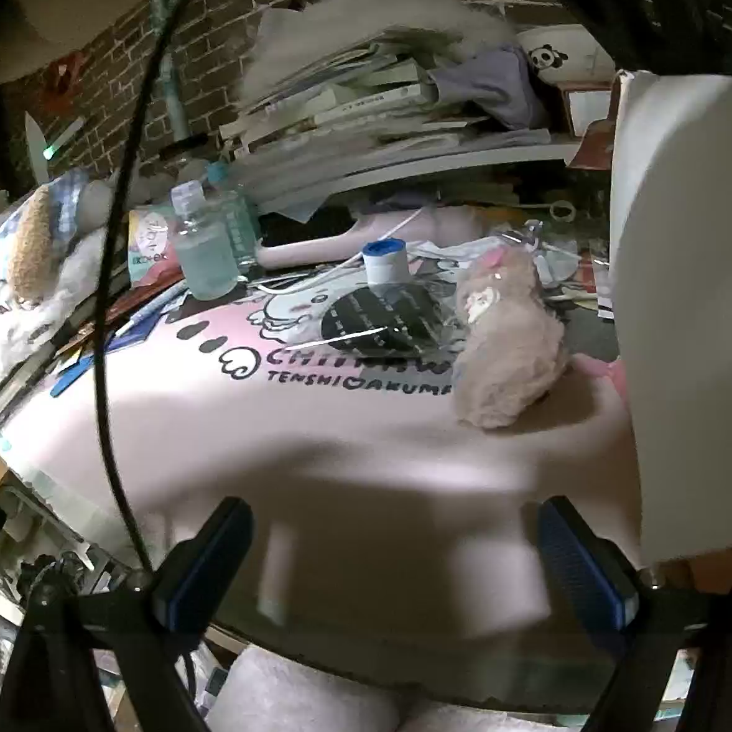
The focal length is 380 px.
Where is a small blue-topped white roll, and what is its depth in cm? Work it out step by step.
Location: (385, 257)
Edges: (364, 265), (407, 259)
Apparent size = sqrt((407 - 364)^2 + (265 - 259)^2) = 43 px
Physical size ≈ 2.7 cm
Distance = focal length * physical size / apparent size = 380 * 2.7 / 43 = 23.9 cm
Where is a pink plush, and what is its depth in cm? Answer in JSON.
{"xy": [513, 357], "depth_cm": 13.2}
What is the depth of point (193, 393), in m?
0.20
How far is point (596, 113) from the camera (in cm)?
21.0
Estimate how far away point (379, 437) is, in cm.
16.0
